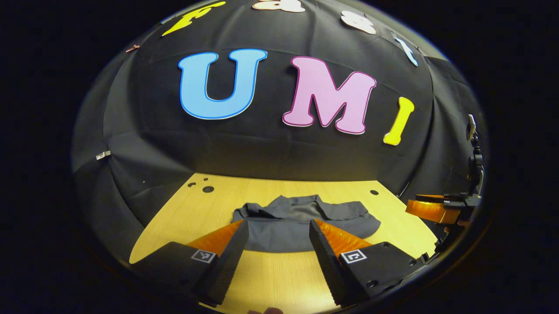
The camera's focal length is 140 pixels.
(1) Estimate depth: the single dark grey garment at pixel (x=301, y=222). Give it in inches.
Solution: 16.7 in
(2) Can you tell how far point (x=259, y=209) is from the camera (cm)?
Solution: 42.0 cm
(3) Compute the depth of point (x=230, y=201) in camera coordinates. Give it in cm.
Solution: 50.3 cm
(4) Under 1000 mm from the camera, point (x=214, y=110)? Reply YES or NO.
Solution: YES
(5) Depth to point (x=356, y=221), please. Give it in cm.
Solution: 40.9 cm
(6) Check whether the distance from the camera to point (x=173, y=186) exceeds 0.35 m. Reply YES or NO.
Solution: YES
